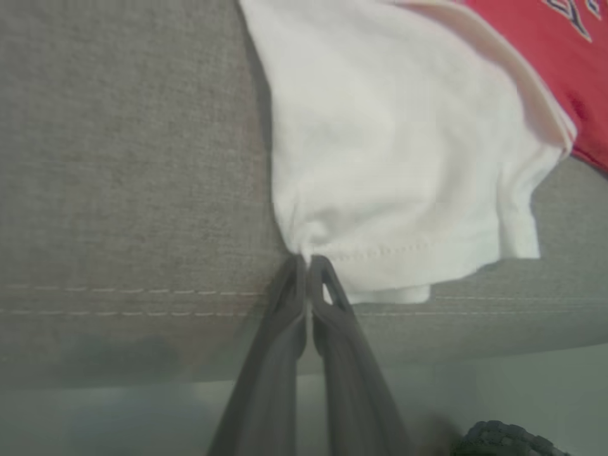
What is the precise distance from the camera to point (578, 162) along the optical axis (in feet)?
0.52

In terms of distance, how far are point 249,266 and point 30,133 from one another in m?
0.06

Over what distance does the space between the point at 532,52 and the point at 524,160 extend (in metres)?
0.05

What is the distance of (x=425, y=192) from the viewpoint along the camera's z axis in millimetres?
111

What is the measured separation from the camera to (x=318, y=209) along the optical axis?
3.89 inches

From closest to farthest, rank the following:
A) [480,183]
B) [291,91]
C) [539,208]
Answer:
[291,91] → [480,183] → [539,208]

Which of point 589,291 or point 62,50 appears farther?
point 589,291

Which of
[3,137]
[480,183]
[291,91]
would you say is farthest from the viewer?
[480,183]

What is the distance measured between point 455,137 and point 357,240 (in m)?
0.06

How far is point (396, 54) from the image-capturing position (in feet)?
0.36

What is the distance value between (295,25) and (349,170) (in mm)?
47

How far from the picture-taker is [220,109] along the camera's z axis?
0.293ft

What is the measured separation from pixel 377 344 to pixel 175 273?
8.3cm

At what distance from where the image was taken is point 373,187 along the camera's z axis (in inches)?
4.12

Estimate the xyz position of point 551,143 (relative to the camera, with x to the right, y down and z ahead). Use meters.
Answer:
(0.108, -0.037, 0.130)

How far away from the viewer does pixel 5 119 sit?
0.07m

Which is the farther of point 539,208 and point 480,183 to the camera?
point 539,208

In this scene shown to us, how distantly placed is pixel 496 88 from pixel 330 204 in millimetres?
83

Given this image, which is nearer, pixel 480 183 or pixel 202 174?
pixel 202 174

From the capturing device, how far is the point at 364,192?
0.10 meters

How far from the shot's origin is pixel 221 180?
0.09 metres

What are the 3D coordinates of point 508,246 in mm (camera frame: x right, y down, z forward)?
(86, 8, 126)

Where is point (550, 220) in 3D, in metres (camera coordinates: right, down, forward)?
(0.120, -0.004, 0.145)
